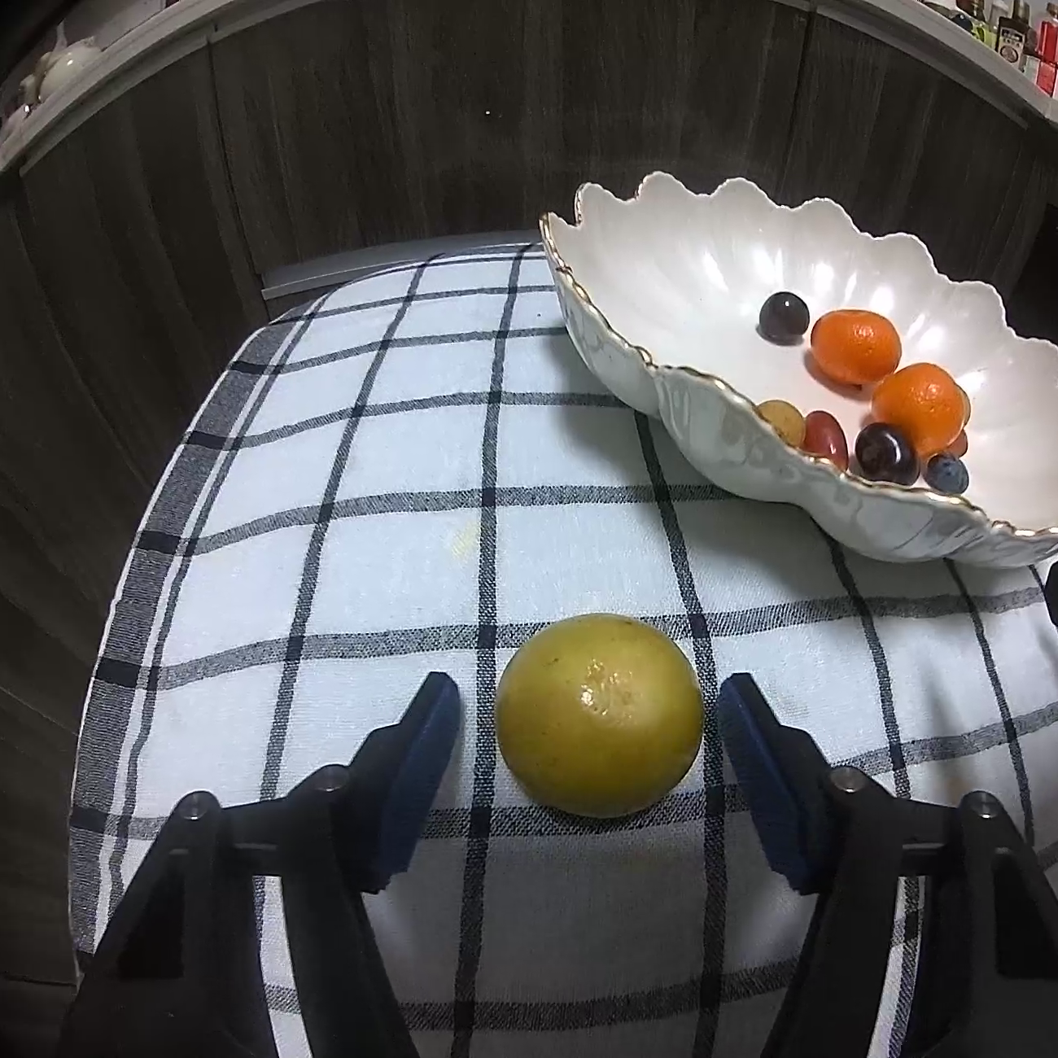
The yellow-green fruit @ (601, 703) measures 43 mm across.
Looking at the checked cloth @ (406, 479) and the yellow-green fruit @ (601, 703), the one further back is the checked cloth.
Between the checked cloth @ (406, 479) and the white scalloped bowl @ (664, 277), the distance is 178 mm.
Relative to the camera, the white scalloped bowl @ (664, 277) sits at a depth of 240 mm.
